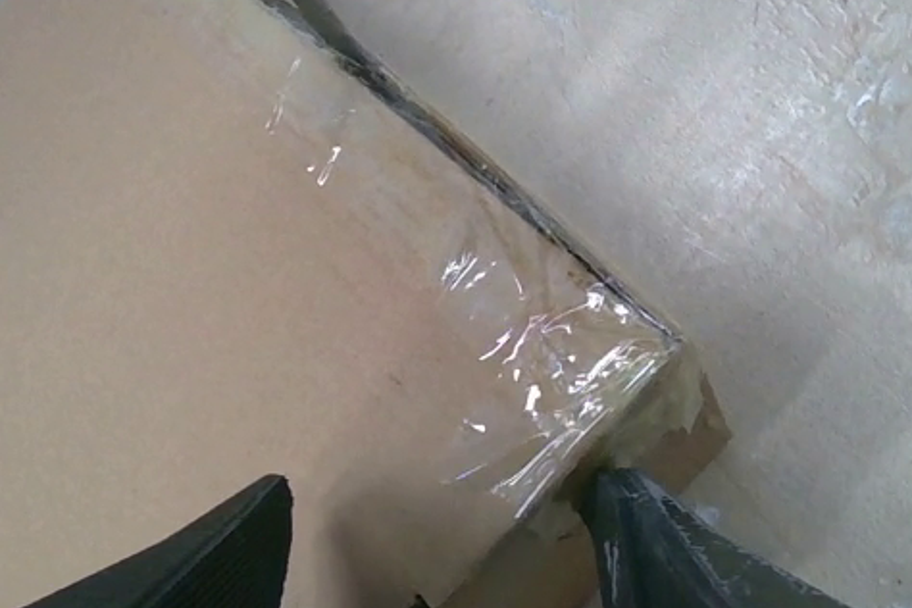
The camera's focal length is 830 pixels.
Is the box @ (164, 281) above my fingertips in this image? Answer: Yes.
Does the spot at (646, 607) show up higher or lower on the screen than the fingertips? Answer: Lower.
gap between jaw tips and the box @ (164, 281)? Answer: 9.1 cm.
